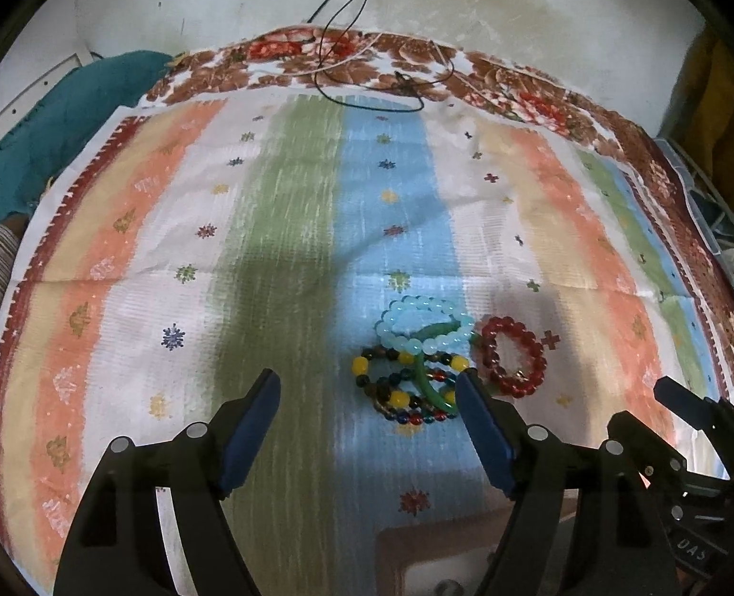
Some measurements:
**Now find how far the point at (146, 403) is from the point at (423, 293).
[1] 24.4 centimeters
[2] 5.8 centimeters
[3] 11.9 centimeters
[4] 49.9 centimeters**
[1]

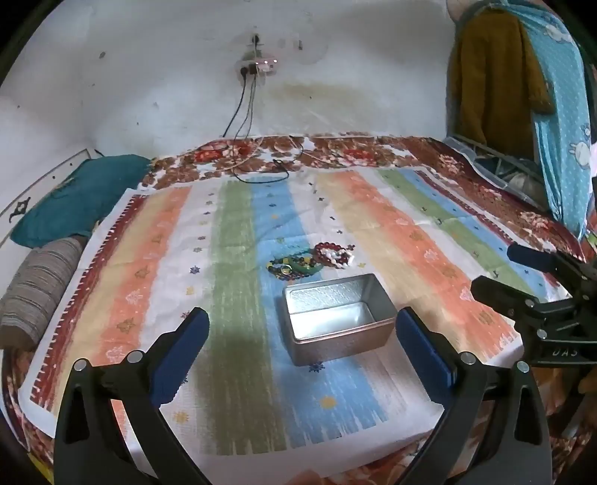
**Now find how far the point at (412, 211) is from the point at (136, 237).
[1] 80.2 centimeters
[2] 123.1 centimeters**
[1]

